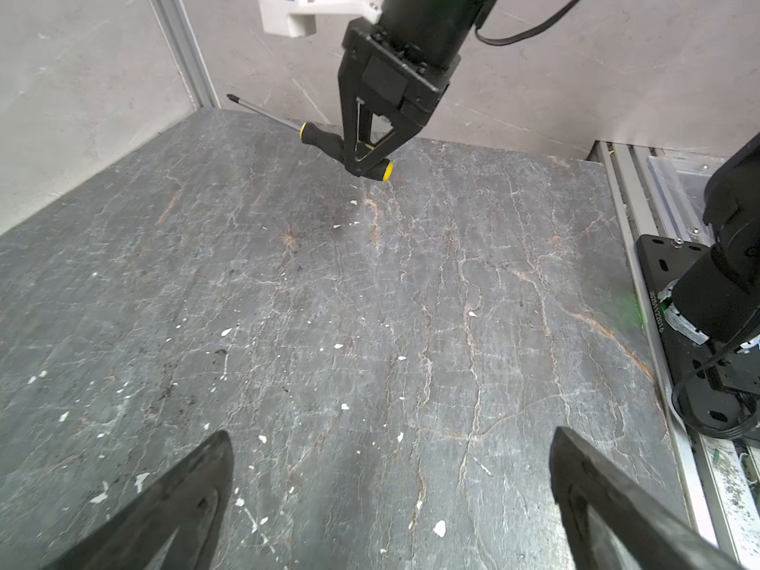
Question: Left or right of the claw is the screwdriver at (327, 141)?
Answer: Left

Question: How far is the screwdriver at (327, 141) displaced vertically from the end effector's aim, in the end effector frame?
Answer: Up: 6.0 centimeters

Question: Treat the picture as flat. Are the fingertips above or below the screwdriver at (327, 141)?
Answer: Below

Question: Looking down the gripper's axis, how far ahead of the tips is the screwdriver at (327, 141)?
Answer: 21.8 centimeters

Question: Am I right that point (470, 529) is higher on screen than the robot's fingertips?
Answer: No

